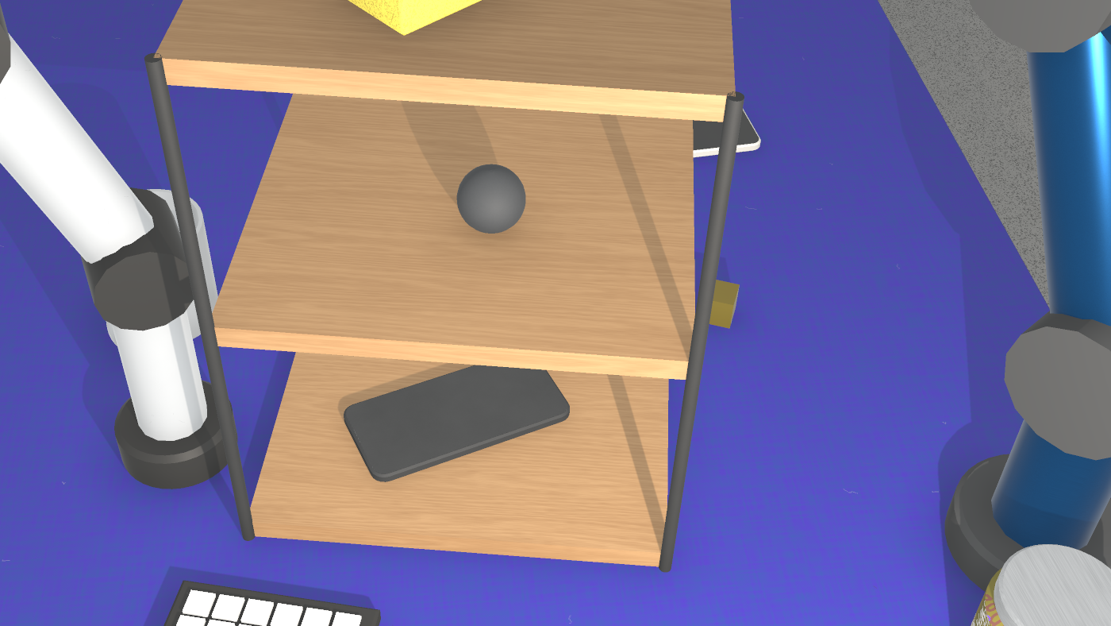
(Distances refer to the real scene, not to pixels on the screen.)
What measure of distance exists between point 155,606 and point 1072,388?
580 millimetres

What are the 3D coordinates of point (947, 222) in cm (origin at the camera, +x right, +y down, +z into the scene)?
(34.3, -7.9, 117.9)

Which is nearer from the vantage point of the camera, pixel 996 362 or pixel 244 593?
pixel 244 593

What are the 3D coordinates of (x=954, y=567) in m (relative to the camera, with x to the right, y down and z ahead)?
(0.270, 0.172, 0.911)

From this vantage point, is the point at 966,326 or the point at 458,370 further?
the point at 966,326

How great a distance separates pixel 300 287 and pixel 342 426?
0.616 ft

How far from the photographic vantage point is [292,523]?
2.952 ft

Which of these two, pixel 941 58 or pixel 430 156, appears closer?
pixel 430 156

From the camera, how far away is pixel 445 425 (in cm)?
95.7

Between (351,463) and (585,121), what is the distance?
0.288 meters

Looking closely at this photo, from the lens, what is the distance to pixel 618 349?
2.538 feet

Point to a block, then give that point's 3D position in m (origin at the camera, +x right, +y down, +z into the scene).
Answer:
[724, 303], at (0.132, -0.007, 1.057)

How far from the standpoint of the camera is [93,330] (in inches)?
41.24

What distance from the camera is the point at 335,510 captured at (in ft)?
2.982

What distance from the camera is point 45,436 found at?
0.968 m

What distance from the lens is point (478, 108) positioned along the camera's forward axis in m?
0.942

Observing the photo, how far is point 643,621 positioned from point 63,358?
48.7cm

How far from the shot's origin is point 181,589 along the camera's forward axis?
860 millimetres
